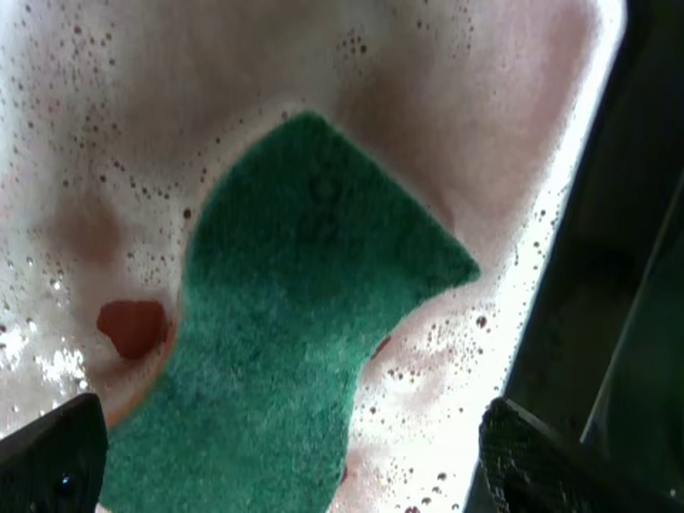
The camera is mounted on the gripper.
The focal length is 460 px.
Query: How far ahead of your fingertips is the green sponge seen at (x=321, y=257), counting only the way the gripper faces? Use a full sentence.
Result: The axial distance from the jaws to the green sponge seen at (x=321, y=257) is 1.4in.
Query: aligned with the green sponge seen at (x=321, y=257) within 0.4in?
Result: No
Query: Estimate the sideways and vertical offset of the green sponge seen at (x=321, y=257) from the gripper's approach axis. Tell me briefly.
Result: The gripper should go 0.3in right and 0.8in up.
